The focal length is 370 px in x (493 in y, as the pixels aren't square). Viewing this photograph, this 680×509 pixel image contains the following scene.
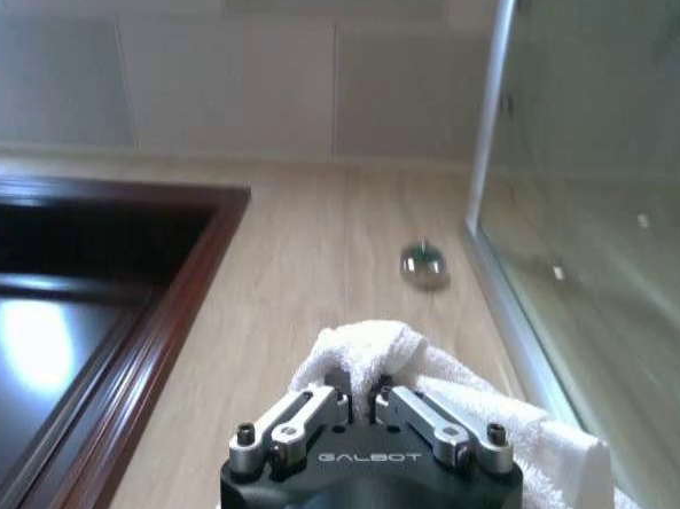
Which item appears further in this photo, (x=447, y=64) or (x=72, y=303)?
(x=447, y=64)

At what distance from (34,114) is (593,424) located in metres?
1.51

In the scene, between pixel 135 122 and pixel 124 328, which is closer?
pixel 124 328

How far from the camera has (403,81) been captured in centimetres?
109.3

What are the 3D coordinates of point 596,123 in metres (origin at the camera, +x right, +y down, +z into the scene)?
(0.354, -0.136, 0.512)

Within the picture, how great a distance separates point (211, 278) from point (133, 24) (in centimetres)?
71.4

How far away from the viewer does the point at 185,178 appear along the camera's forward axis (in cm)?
106.9

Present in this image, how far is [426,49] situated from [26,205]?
107.8cm

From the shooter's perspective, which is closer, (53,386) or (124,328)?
(53,386)

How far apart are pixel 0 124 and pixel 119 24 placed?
48.3 cm

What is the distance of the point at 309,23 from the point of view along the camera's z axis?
3.463 ft

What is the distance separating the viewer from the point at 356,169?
116.2cm

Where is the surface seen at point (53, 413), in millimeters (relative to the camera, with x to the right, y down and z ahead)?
(-465, 193, 594)

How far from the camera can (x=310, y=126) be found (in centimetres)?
116.0

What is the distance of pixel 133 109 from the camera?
1.13 metres

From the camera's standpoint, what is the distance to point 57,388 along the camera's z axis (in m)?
0.64

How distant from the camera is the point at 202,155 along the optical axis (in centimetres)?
118.9
